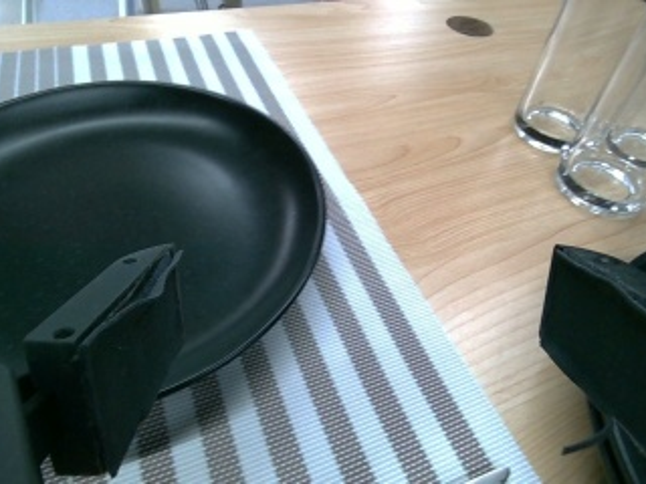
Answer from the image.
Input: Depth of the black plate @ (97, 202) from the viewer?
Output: 23.2 centimetres
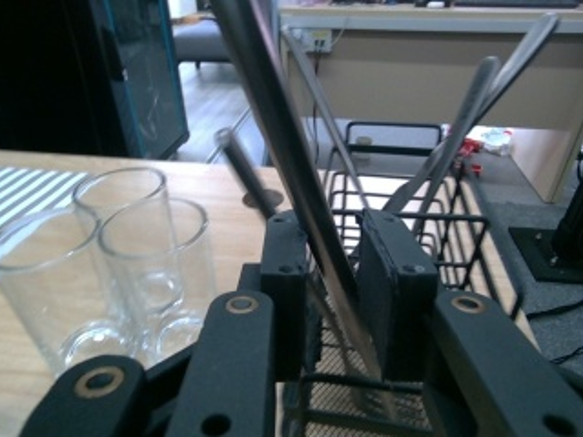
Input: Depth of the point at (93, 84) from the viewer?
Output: 140.4 centimetres
